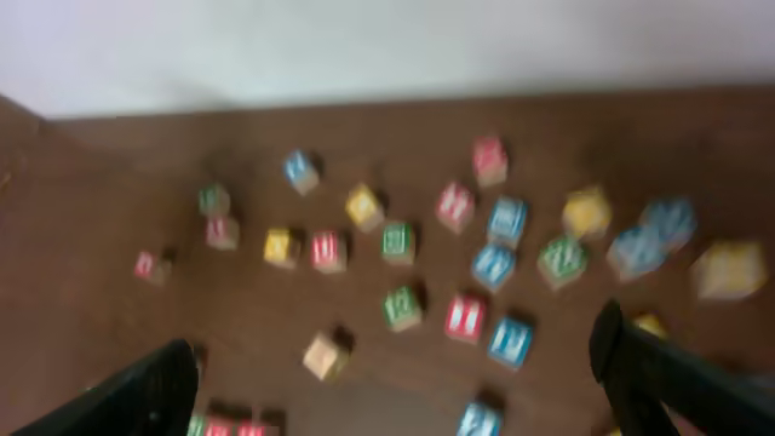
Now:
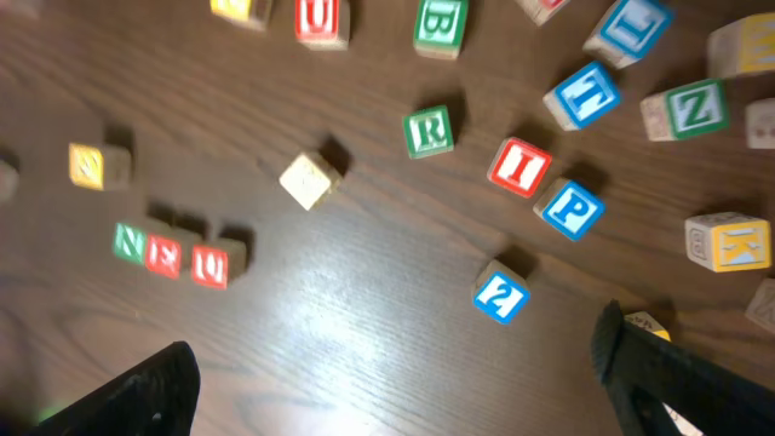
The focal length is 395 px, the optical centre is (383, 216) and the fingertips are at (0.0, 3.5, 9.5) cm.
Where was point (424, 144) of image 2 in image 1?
[396, 317]
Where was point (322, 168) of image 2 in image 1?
[331, 346]
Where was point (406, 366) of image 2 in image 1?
out of view
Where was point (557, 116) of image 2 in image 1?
[483, 284]
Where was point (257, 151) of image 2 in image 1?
[288, 346]
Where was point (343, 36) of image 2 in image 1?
[342, 262]
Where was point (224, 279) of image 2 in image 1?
out of view
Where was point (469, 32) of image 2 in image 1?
[418, 247]
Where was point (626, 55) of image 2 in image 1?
[509, 240]
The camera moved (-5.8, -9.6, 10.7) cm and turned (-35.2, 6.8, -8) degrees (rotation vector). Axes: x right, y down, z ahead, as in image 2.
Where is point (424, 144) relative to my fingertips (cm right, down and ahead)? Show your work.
Same point in image 1: (396, 317)
Lens distortion: small
Without the rotation = (396, 317) rotated by (35.2, -6.8, 8) degrees = (350, 63)
Shift in y = 63 - 144 = -81 px
Pixels from centre = 63 - 216 = -153 px
Depth = (focal length * move down - pixels from centre * move ahead) / shift = (395 * (-9.6) - (-153) * 10.7) / (-81) = (-3792 - (-1637.1)) / (-81) = -2154.9 / (-81) = 26.6 cm
Right of the camera = (x - centre x) * depth / focal length = (424 - 383) * 26.6 / 395 = 2.8 cm
Down from the camera = (y - centre y) * depth / focal length = (144 - 216) * 26.6 / 395 = -4.8 cm
From the fingertips = (right, down, depth) - fingertips = (2.8, -4.8, 26.6) - (0.0, 3.5, 9.5) = (2.8, -8.3, 17.1) cm
Between the fingers? no
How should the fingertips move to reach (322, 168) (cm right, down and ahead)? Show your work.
Same point in image 1: (331, 346)
Lens distortion: small
Without the rotation = (331, 346) rotated by (35.2, -6.8, 8) degrees = (281, 84)
Shift in y = 84 - 168 = -84 px
Pixels from centre = 84 - 216 = -132 px
Depth = (focal length * move down - pixels from centre * move ahead) / shift = (395 * (-9.6) - (-132) * 10.7) / (-84) = (-3792 - (-1412.4)) / (-84) = -2379.6 / (-84) = 28.3 cm
Right of the camera = (x - centre x) * depth / focal length = (322 - 383) * 28.3 / 395 = -4.4 cm
Down from the camera = (y - centre y) * depth / focal length = (168 - 216) * 28.3 / 395 = -3.4 cm
From the fingertips = (right, down, depth) - fingertips = (-4.4, -3.4, 28.3) - (0.0, 3.5, 9.5) = (-4.4, -6.9, 18.8) cm
Between the fingers? no
